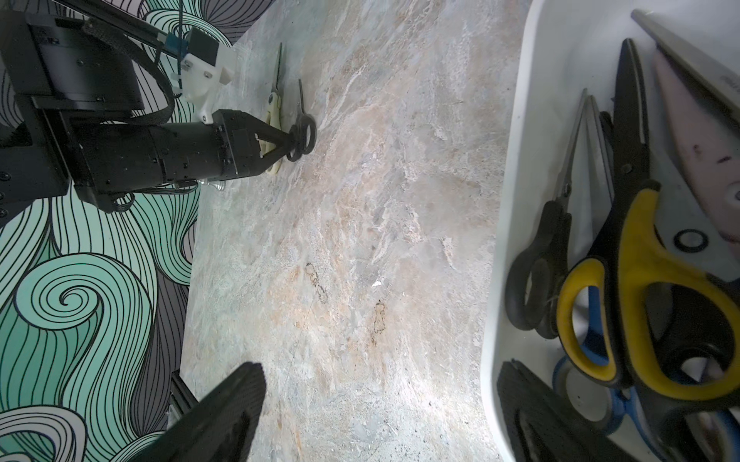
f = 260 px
The range from the camera to the surface at <538, 359> is 14 cm.
The real-world distance between the surface at <667, 25> and the surface at <500, 312> is approximately 16 cm.
From where the picture was taken, the surface at <125, 153> is about 24 cm away.
From the viewpoint, the surface at <418, 400> is farther than the surface at <667, 25> by approximately 8 cm.
